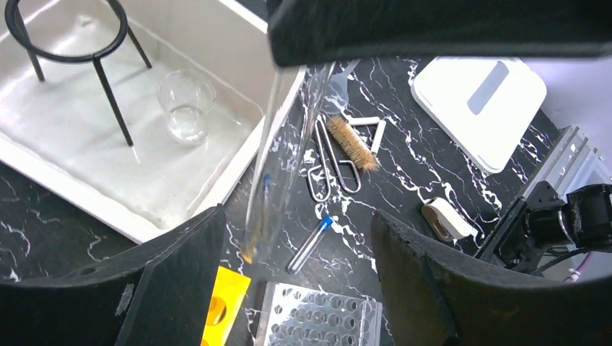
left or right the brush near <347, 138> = right
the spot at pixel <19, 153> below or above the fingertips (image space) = above
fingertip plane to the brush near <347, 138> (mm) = 236
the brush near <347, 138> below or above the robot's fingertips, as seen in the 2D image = above
